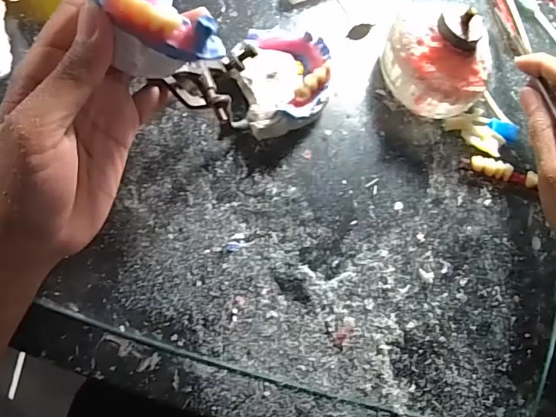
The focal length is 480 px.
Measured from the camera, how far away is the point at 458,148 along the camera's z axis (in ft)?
1.039

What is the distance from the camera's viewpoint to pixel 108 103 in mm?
219

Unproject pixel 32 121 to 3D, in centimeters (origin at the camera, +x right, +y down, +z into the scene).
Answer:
(-9.1, -3.4, 16.0)

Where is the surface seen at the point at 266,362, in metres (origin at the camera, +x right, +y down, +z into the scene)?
(-0.004, 0.089, 0.268)

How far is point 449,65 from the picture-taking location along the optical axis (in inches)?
10.75

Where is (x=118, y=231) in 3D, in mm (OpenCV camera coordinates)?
(-95, 14, 274)

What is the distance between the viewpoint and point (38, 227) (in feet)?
0.599

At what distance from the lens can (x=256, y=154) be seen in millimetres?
295

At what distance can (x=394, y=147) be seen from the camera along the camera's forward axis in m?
0.311

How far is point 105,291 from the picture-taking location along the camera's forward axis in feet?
0.869

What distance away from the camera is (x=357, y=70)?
0.320m

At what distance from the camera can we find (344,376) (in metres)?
0.273
